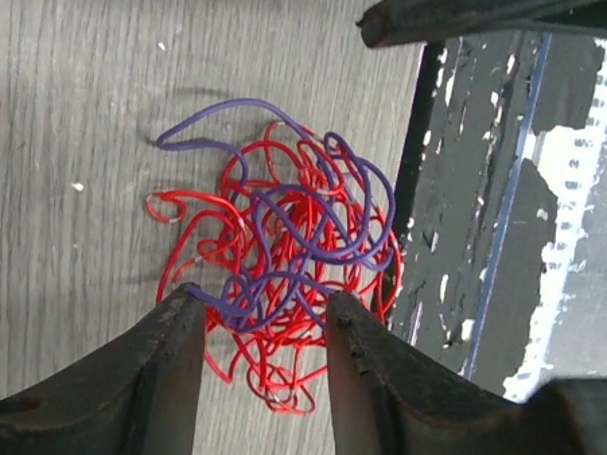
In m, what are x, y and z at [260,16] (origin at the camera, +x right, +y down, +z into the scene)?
(-0.014, -0.069, 0.191)

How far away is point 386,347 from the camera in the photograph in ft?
0.335

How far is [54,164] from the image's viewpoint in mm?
167

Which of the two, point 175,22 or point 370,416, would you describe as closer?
point 370,416

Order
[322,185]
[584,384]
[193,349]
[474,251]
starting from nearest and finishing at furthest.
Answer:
1. [584,384]
2. [193,349]
3. [322,185]
4. [474,251]

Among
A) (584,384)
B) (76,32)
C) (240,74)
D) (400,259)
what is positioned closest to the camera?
(584,384)

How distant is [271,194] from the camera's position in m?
0.203

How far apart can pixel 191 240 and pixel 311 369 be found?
0.277 ft

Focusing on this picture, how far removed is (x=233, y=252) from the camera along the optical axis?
0.204 metres

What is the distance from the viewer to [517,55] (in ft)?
0.862

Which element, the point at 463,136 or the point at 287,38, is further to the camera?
the point at 463,136

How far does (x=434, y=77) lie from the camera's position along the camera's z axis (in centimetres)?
24.1

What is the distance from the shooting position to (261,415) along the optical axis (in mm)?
239

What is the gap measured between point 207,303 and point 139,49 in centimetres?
8.5

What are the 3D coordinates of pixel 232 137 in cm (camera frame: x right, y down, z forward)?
(-2.4, -3.0, 19.7)

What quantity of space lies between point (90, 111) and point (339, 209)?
9.8cm

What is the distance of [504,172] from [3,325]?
221 mm

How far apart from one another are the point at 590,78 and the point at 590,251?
3.91 inches

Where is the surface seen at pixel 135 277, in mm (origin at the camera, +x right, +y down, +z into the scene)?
(-56, 17, 191)

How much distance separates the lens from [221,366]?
0.216m

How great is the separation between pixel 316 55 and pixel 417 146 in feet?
0.211

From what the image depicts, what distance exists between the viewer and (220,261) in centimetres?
20.4

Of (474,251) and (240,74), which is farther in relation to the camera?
(474,251)
